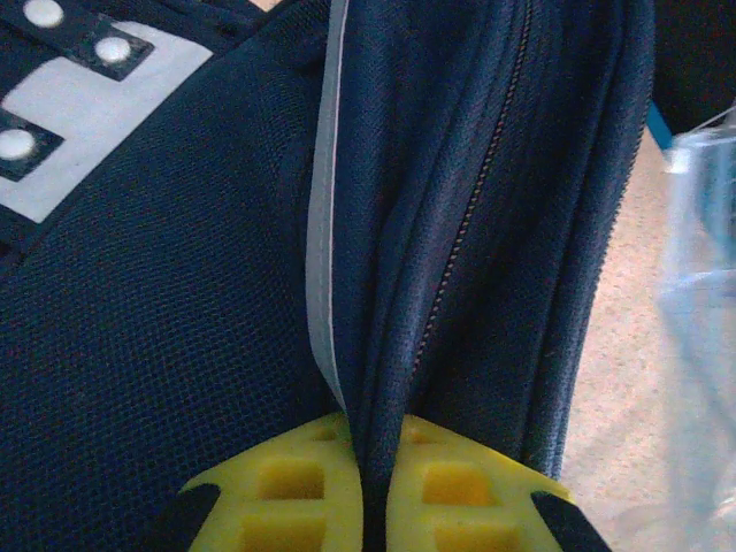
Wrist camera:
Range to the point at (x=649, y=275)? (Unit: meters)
0.438 m
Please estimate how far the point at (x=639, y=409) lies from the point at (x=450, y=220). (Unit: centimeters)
39.5 cm
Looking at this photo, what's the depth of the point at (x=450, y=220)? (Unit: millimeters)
78 mm
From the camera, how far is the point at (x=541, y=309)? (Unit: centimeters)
8.2 cm
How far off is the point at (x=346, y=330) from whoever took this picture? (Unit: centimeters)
8.2 cm
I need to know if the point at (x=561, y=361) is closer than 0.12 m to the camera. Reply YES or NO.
YES
